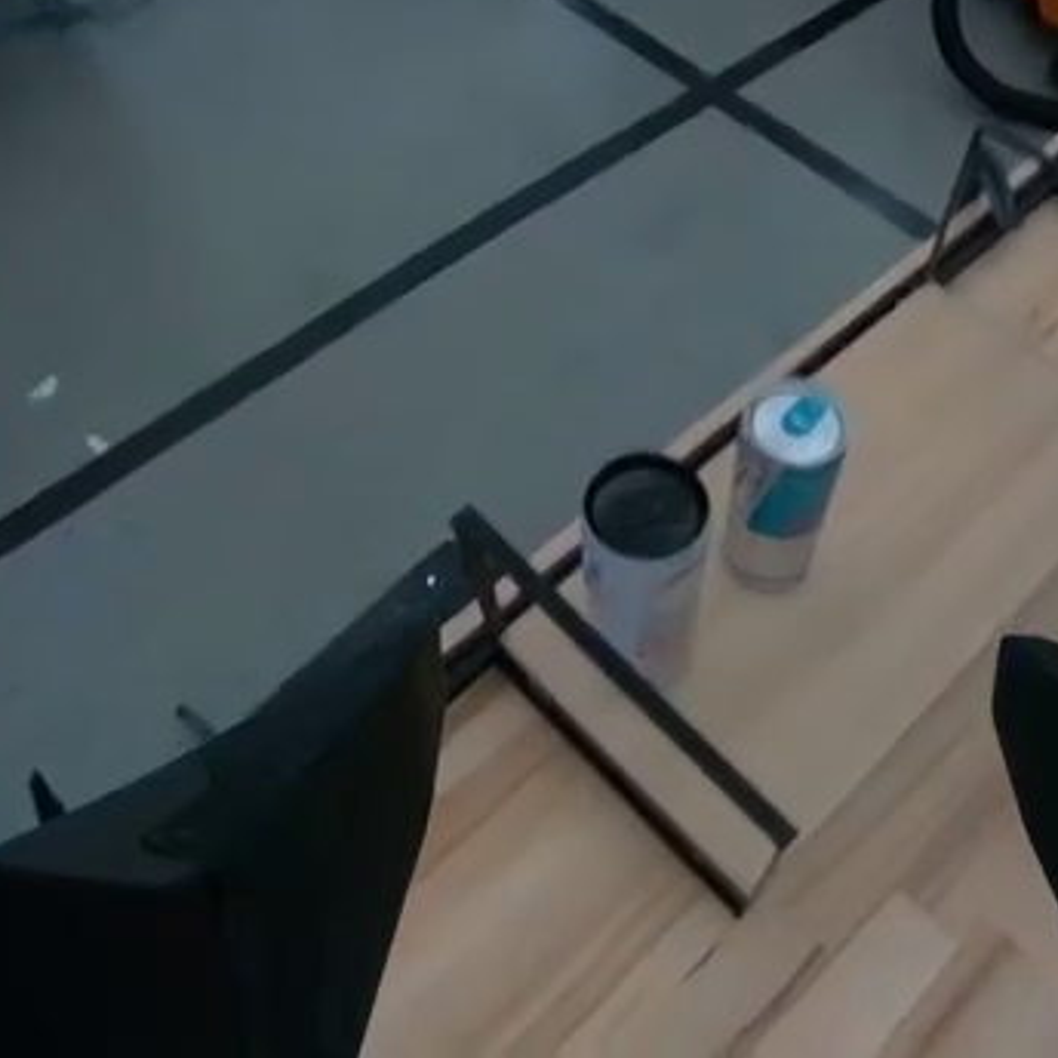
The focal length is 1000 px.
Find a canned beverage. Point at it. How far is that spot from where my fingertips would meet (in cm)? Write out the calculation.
Where the fingertips would meet: at (748, 691), depth ≈ 11.0 cm
Canned beverage: at (795, 419), depth ≈ 48.2 cm
Ahead = object depth - fingertip depth = 48.2 - 11.0 = 37.2 cm
Right of the fingertips ≈ 5.7 cm
Down from the fingertips ≈ -6.6 cm
Total distance = √(ahead² + right² + down²) = √(37.2² + 5.7² + (-6.6)²) = 38.2 cm
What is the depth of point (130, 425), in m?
1.70
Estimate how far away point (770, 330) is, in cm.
184.9
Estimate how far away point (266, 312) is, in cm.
184.1
